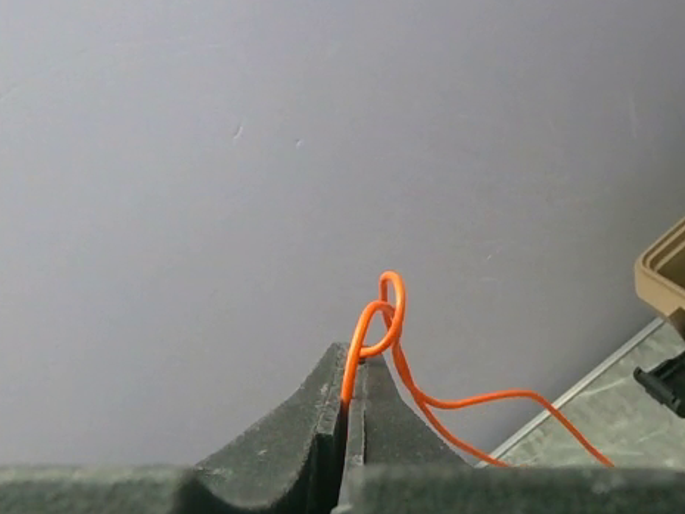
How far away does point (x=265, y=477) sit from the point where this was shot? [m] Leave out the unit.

0.072

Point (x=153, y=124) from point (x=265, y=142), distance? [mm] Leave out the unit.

92

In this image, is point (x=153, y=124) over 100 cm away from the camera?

no

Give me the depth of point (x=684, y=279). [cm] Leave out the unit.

53.8

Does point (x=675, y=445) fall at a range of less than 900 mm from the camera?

yes

